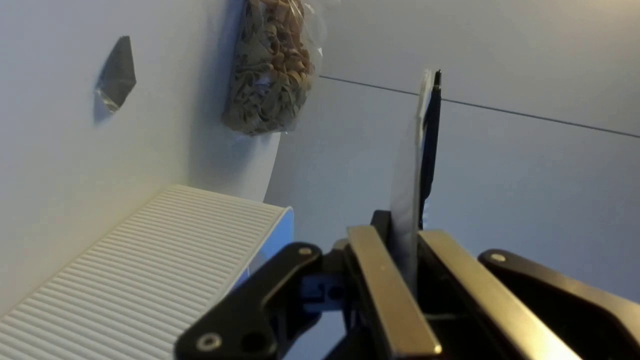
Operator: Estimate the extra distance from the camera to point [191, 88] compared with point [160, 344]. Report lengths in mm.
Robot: 166 mm
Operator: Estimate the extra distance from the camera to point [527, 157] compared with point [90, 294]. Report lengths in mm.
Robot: 831 mm
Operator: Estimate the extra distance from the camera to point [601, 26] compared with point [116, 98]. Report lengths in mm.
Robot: 689 mm
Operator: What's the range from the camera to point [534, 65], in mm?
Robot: 1095 mm
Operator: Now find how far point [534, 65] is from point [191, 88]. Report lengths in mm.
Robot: 1051 mm
